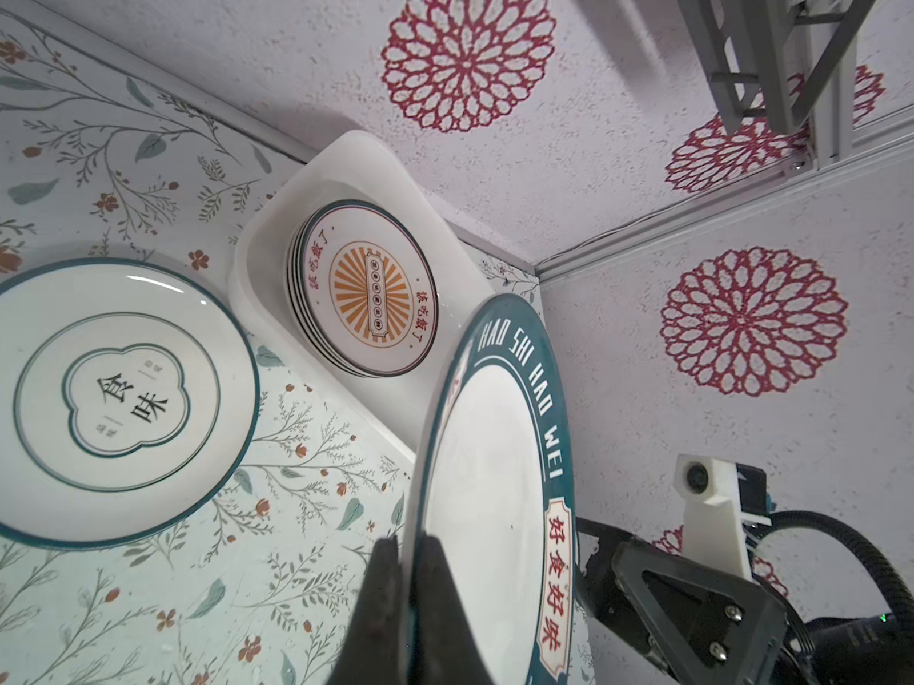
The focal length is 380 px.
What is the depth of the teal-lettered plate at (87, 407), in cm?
24.0
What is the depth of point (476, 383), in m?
0.14
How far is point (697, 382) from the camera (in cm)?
60.8
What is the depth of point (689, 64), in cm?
40.0
